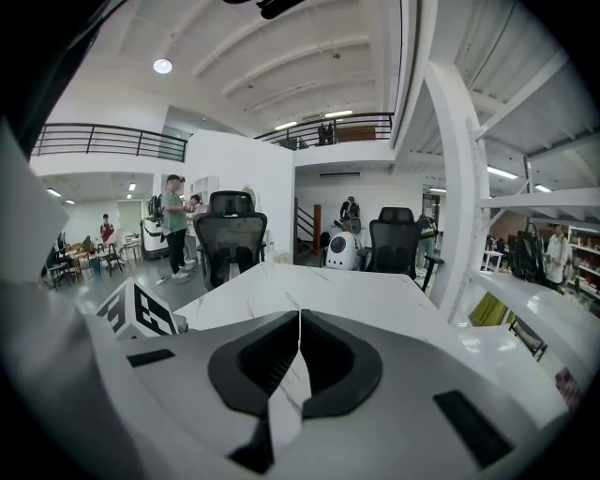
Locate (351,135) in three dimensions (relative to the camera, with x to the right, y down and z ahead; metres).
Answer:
(1.229, -2.611, 2.907)

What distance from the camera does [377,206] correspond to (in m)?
3.711

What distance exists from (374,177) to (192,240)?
16.312ft

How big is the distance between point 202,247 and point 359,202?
13.198ft

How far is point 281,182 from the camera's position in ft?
6.870

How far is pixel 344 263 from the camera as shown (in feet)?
4.267

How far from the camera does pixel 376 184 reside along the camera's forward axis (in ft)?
11.892

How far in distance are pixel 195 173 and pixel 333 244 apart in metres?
4.057

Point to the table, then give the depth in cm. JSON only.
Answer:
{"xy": [309, 280], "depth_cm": 52.0}

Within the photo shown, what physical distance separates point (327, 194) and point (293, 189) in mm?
2414

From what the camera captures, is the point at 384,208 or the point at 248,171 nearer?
the point at 384,208

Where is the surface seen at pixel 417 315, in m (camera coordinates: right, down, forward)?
(0.303, 0.193, 0.283)

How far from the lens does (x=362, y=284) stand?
18.81 inches

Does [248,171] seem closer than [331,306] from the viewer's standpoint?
No

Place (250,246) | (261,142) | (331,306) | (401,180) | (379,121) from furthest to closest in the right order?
(401,180), (379,121), (261,142), (250,246), (331,306)

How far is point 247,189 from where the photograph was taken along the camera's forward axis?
2394 millimetres

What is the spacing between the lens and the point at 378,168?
3.525m

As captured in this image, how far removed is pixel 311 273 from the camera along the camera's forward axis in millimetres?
588
